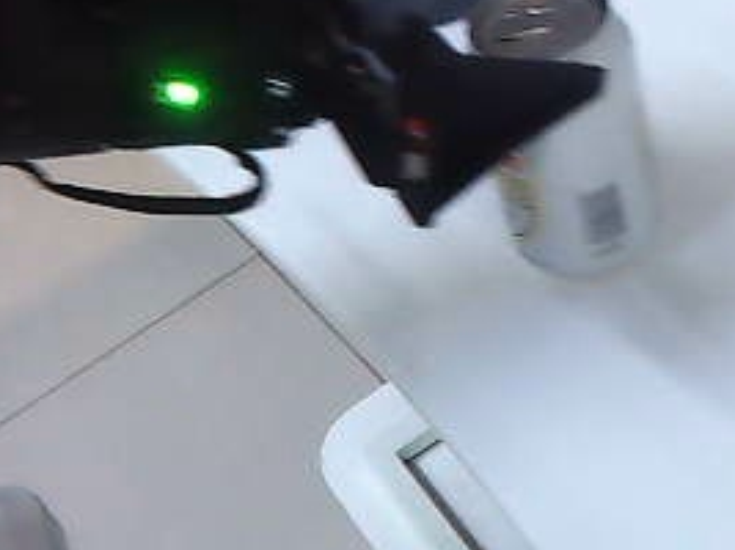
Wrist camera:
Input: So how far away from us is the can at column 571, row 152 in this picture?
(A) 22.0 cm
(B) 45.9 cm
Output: (B) 45.9 cm
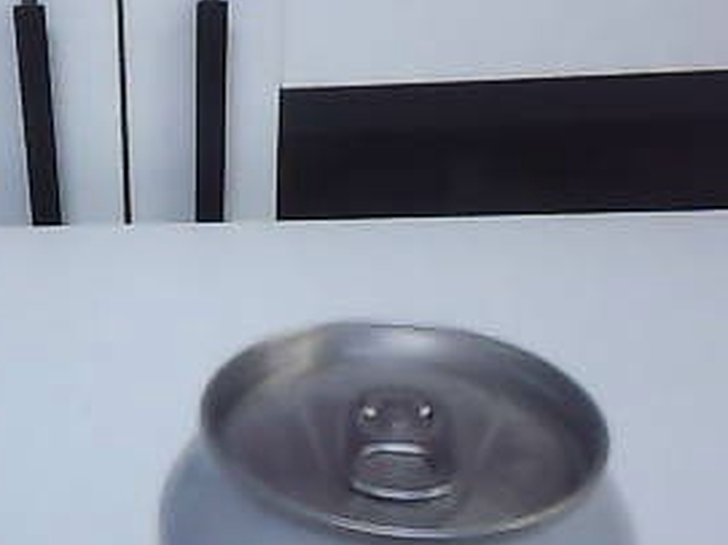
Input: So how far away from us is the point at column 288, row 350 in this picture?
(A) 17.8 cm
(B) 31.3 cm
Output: (A) 17.8 cm
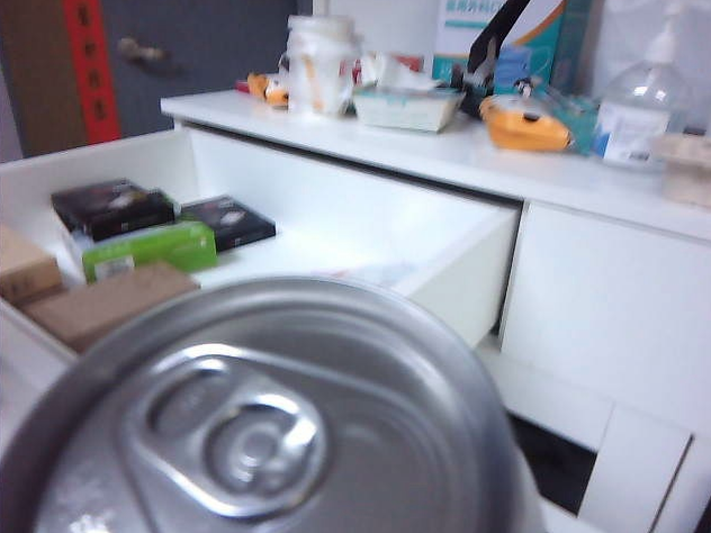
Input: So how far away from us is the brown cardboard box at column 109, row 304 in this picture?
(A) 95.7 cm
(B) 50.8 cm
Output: (B) 50.8 cm
